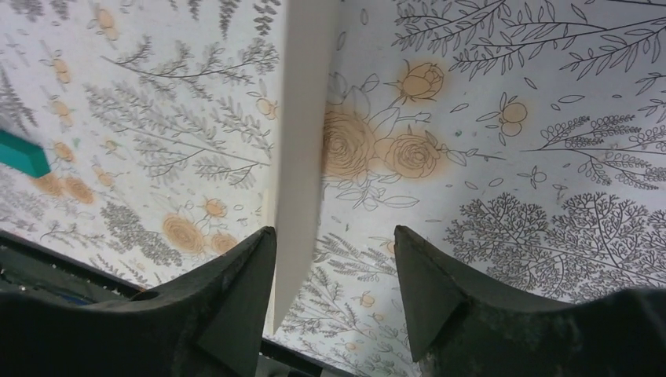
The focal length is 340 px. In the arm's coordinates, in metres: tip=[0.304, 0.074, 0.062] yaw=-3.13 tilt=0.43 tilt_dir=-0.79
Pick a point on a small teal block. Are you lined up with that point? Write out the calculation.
Small teal block: at (21, 155)
Going straight down, the gripper lands at: (366, 171)
Offset right in the image ≈ -0.283 m
Offset up in the image ≈ -0.024 m (measured in the arm's xy plane; from this camera angle, the point appears above the landing spot)
Image right, in the arm's axes = (cos(yaw), sin(yaw)) = (cos(-3.13), sin(-3.13)) = (-1.000, -0.012)
Image up, in the arm's axes = (-sin(yaw), cos(yaw)) = (0.012, -1.000)
Move = offset right · image right + offset up · image up = -0.283 · (-1.000, -0.012) + (-0.024) · (0.012, -1.000) = (0.283, 0.027) m
Target = tip + move = (0.304, 0.074) + (0.283, 0.027) = (0.587, 0.101) m
Distance to move = √(0.283² + 0.027²) = 0.284 m
Lined up (within 0.02 m)? 0.284 ≥ 0.02, so no
